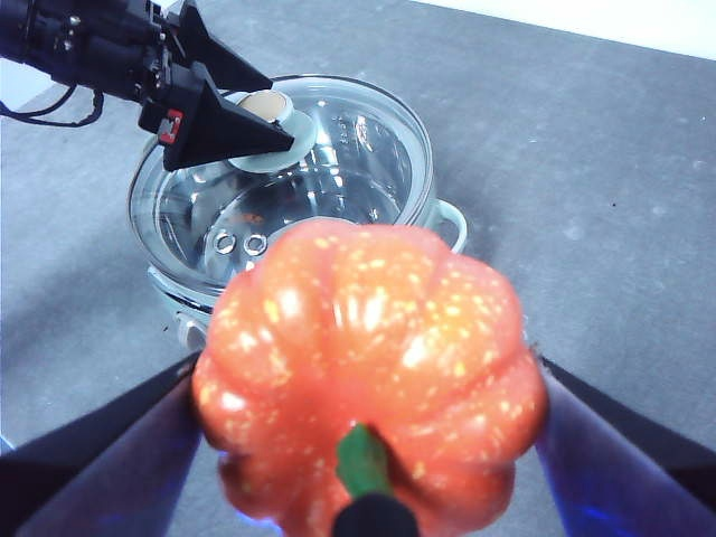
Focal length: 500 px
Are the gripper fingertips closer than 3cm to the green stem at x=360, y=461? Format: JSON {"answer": false}
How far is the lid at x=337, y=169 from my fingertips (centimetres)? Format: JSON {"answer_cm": 38.5}
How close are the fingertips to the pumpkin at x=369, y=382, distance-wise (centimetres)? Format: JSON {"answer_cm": 3.5}
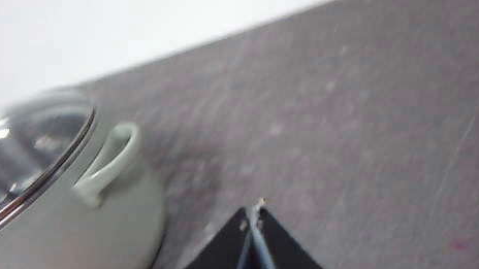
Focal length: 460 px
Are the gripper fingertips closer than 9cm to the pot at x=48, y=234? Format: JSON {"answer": false}
